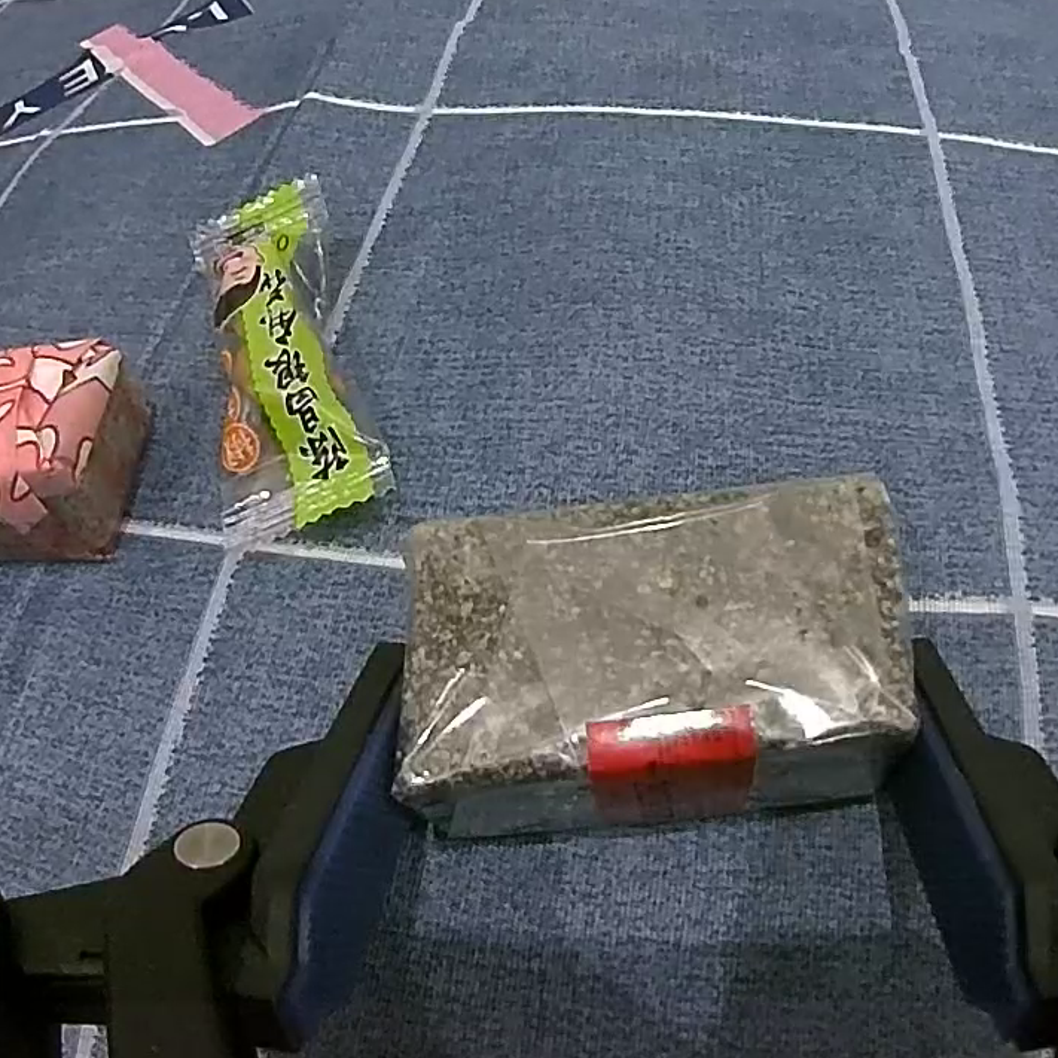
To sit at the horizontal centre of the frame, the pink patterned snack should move right.
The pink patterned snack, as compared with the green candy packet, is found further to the left in the image.
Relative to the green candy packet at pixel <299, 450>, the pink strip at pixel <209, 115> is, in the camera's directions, 6.5 centimeters left, 9.1 centimeters up and 8.1 centimeters forward.
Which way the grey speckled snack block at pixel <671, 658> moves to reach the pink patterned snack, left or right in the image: left.
